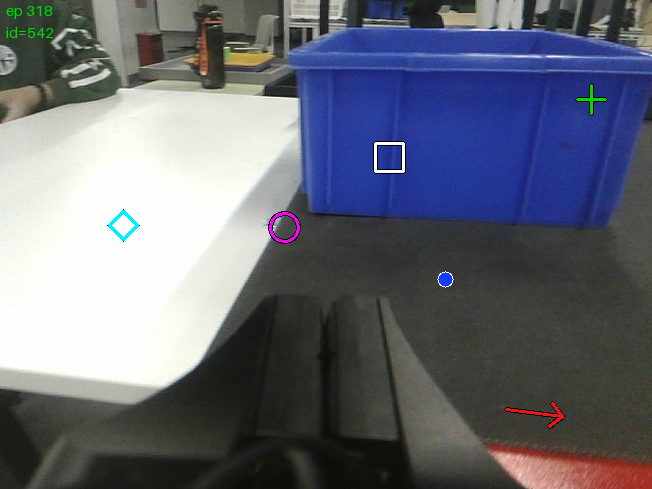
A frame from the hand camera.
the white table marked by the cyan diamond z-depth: 22.3 inches
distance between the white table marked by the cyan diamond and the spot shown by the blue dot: 14.1 inches
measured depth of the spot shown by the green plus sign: 18.2 inches
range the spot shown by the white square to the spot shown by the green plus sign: 7.4 inches
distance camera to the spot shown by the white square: 20.0 inches
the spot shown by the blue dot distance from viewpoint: 16.8 inches
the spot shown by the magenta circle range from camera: 20.6 inches
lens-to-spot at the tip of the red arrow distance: 11.3 inches
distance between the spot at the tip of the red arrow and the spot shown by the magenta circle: 12.2 inches
